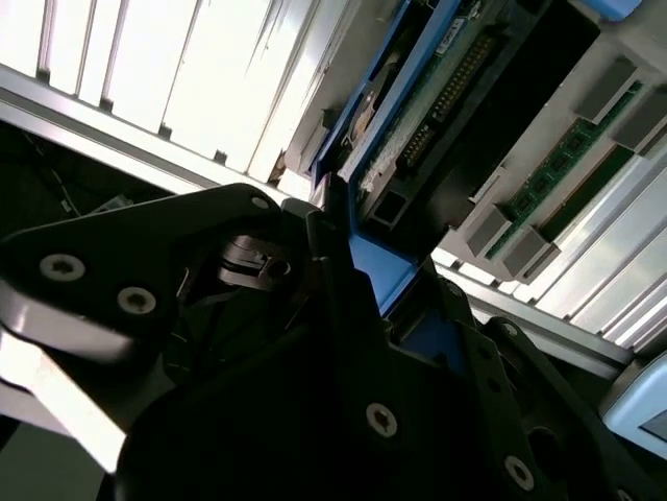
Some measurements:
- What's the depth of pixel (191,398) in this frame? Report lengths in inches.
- 2.4 inches
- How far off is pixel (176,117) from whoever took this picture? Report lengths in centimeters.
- 27.4 centimeters
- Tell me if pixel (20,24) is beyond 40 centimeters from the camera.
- no
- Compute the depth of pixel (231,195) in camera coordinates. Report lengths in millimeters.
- 106 millimeters
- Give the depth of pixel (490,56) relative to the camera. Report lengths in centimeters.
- 10.4 centimeters
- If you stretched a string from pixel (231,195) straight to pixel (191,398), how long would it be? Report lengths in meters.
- 0.057 meters
